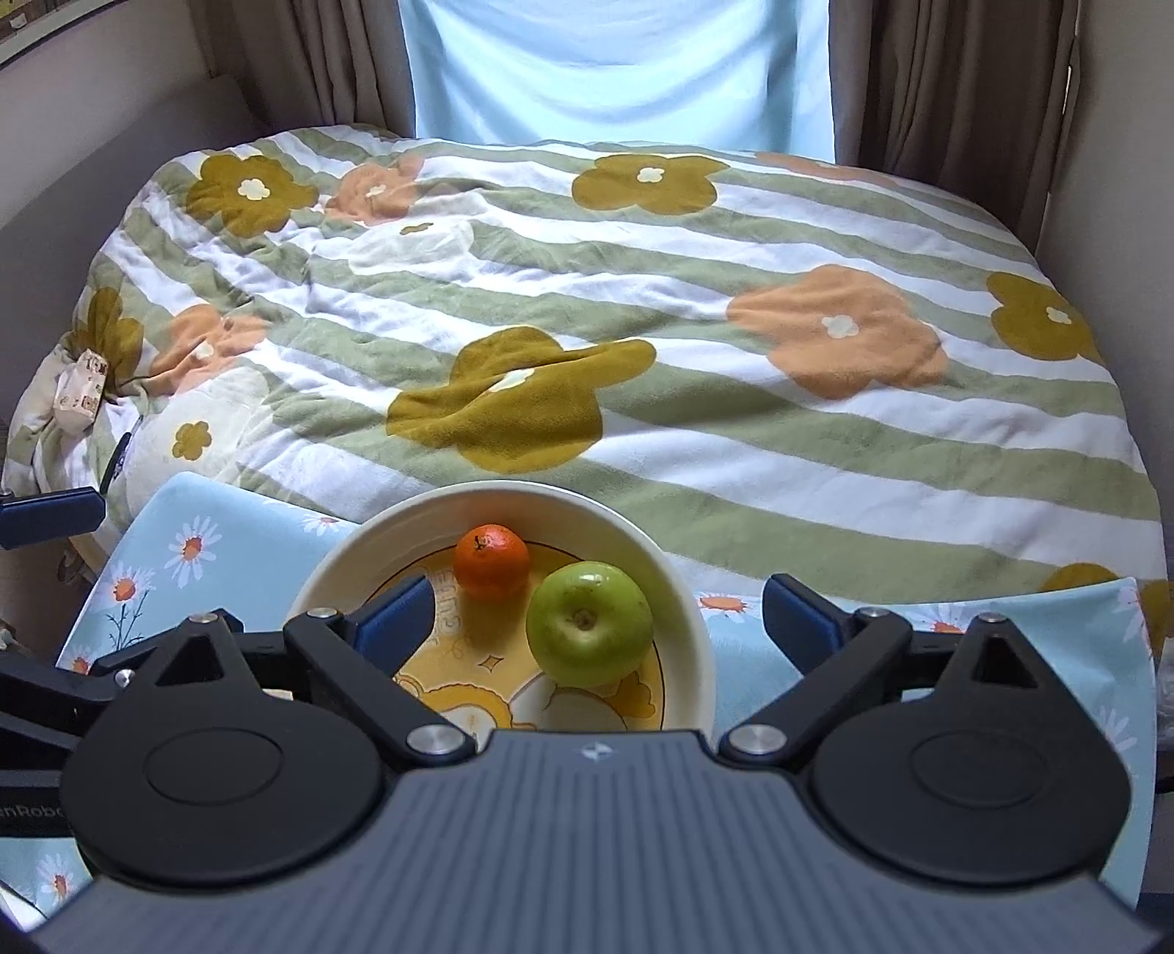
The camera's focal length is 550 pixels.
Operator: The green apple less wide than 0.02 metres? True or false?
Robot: false
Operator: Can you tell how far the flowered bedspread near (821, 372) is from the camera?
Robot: 0.56 metres
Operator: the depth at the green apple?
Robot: 0.20 metres
